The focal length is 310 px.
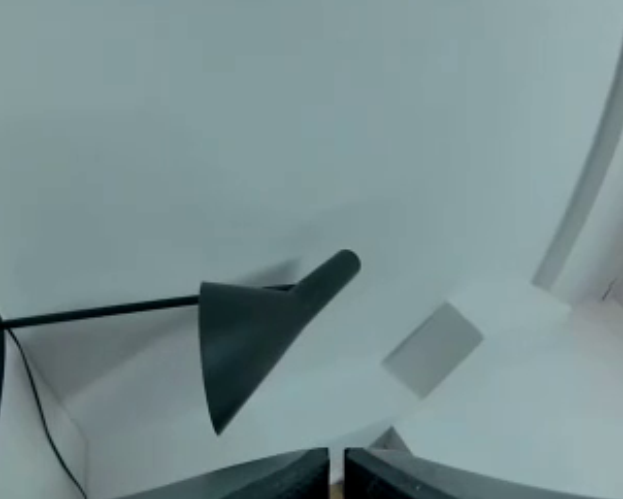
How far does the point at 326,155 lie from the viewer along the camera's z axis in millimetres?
420

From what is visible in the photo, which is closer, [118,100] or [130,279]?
[118,100]

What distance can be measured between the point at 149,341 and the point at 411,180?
485 mm

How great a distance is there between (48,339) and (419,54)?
0.652 meters

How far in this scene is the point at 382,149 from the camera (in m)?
0.448

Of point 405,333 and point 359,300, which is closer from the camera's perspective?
point 359,300

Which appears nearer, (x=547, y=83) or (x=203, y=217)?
(x=203, y=217)

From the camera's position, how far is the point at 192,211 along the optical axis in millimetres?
380

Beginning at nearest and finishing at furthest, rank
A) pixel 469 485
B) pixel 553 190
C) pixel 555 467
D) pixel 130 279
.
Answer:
pixel 469 485
pixel 130 279
pixel 555 467
pixel 553 190

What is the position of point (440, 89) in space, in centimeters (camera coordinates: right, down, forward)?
(19.1, -24.9, 43.4)

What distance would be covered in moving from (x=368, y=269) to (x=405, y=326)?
0.230m

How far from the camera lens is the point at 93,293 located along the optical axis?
1.196ft

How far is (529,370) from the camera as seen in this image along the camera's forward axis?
0.755 m

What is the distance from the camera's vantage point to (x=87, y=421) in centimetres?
43.1

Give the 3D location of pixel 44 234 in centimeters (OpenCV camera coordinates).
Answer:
(-31.2, -2.8, 30.7)

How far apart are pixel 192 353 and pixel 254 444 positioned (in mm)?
204

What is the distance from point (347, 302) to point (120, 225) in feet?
1.286

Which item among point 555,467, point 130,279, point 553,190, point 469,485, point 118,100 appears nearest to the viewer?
point 469,485

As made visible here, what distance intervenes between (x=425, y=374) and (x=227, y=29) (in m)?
0.702

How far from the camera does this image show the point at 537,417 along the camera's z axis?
607mm

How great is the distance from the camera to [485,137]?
516mm

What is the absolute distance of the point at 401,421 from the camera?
600 millimetres

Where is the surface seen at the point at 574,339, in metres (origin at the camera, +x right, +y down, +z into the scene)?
(0.984, 0.305, 0.900)
